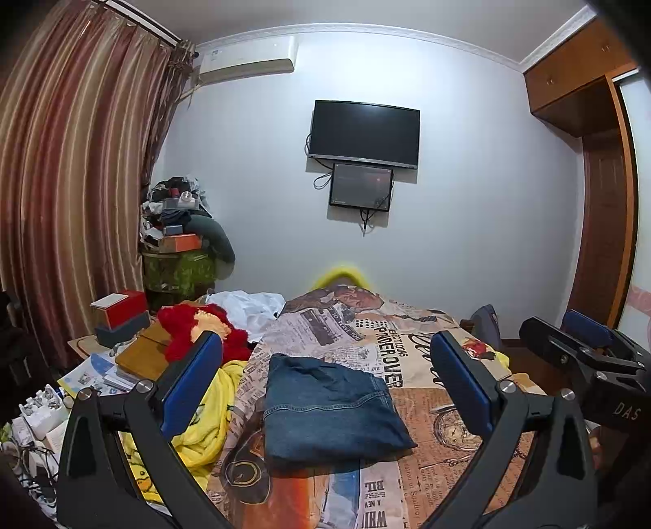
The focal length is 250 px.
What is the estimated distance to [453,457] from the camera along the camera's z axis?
0.951ft

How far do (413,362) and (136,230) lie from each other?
1854 millimetres

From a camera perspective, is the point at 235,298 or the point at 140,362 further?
the point at 235,298

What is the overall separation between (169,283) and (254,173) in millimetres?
1001

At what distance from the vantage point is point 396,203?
1654mm

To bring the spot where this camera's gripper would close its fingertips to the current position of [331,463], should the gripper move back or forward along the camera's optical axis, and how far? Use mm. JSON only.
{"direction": "forward", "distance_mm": 184}

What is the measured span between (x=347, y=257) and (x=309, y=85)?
136.0 centimetres

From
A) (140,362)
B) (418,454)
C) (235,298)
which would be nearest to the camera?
(418,454)

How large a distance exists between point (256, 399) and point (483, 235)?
181.6 centimetres

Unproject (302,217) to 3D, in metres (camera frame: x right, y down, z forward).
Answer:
(-0.167, -0.327, 1.761)

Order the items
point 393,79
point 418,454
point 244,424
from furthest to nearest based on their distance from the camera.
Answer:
1. point 393,79
2. point 244,424
3. point 418,454

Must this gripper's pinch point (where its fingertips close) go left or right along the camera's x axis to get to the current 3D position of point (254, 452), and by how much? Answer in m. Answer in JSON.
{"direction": "left", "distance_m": 0.133}

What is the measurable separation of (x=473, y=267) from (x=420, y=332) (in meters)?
1.18

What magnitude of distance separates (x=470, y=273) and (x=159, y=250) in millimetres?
2190

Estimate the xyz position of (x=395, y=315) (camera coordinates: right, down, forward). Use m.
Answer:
(0.270, 0.201, 0.924)

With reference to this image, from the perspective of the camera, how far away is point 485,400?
0.208 ft

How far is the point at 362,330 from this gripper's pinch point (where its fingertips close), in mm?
732

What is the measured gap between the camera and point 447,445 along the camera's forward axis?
0.33 metres

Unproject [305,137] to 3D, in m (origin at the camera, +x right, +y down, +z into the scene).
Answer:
(-0.146, -0.902, 1.643)

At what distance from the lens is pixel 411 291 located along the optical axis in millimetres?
1762

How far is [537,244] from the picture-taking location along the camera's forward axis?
60.40 inches

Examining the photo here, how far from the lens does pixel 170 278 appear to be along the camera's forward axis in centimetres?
145.6

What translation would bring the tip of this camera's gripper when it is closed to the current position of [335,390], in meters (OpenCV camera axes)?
(0.020, 0.217, 0.317)

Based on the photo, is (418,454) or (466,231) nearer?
(418,454)

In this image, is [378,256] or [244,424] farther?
[378,256]

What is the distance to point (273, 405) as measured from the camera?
39.7 cm

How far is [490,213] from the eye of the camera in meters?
1.56
